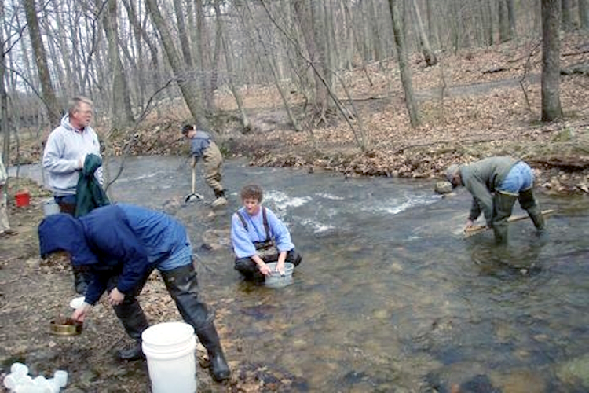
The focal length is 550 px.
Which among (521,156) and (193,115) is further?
(193,115)

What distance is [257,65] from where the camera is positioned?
42.4 meters

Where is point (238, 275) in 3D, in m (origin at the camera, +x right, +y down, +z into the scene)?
(-0.77, 1.08, 7.52)

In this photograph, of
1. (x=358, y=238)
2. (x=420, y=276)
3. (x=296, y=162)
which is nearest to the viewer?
(x=420, y=276)

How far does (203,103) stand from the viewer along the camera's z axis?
23562 mm

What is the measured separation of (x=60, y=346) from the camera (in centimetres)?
498

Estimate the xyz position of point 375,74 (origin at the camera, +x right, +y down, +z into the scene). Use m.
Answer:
(4.53, -6.80, 30.55)

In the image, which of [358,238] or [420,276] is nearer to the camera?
[420,276]

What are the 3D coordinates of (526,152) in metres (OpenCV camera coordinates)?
(4.53, -0.85, 10.71)

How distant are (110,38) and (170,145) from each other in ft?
44.5

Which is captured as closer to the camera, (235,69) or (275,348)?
(275,348)

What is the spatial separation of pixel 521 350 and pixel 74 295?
15.4ft

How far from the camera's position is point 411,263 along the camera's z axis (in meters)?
7.14

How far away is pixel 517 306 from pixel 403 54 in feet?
37.6

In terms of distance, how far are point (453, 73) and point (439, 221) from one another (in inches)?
698

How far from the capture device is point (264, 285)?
696 centimetres

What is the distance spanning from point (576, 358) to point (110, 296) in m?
3.71

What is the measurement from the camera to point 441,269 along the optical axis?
680 cm

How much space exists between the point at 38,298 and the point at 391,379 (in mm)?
4054

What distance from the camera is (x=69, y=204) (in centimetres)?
611

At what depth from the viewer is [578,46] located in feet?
70.7

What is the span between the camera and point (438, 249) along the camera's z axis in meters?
7.50

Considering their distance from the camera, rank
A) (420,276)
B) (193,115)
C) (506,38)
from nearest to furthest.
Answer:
(420,276) → (193,115) → (506,38)
